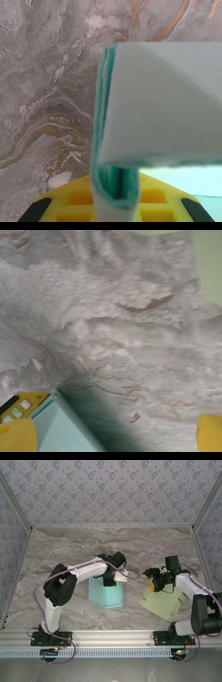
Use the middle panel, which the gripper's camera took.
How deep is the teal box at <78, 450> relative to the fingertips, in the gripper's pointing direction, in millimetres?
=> 76
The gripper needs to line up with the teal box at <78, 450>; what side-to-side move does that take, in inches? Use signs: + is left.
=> 1.2
